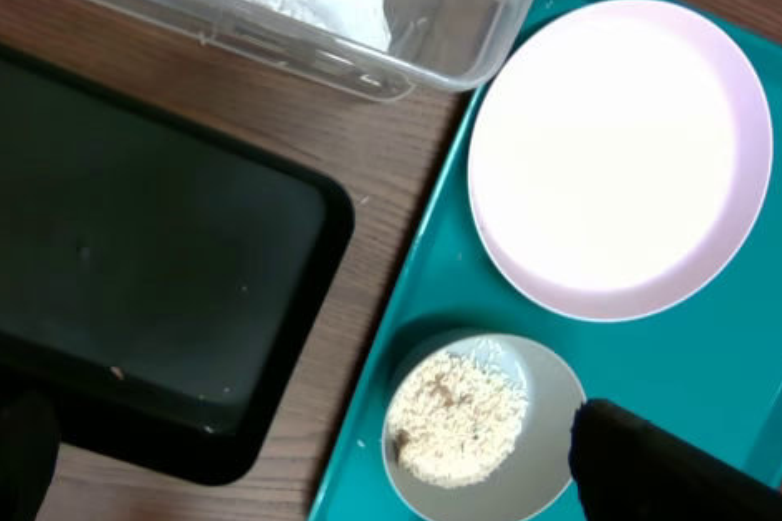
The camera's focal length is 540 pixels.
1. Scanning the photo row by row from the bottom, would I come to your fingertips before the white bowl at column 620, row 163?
Yes.
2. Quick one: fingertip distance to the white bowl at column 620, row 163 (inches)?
approx 12 in
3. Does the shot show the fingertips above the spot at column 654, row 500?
Yes.
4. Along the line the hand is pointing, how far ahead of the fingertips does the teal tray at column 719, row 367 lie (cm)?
21 cm along the approach axis.
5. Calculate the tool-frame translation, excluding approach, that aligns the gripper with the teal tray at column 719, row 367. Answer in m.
Move 0.27 m right and 0.17 m down.
